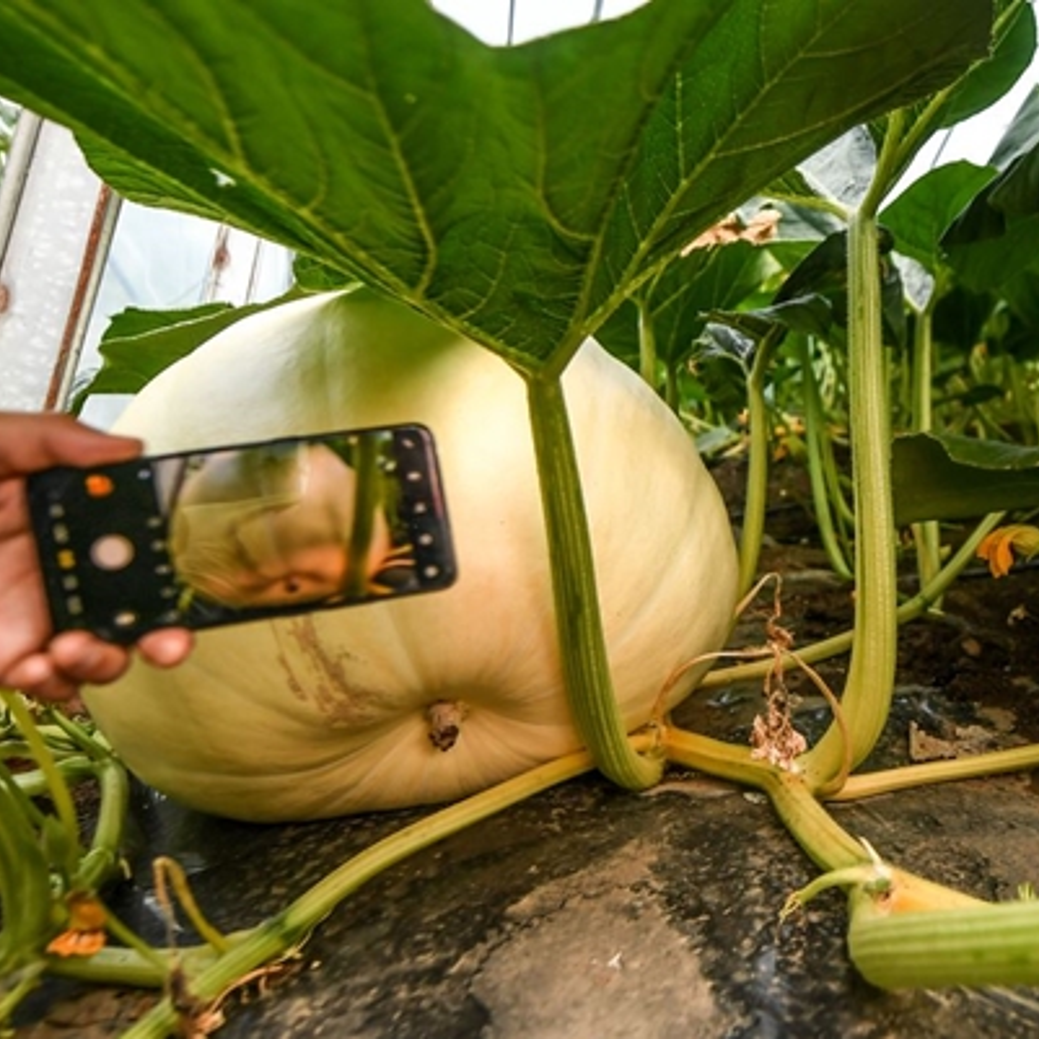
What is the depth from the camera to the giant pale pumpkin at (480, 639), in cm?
59.5
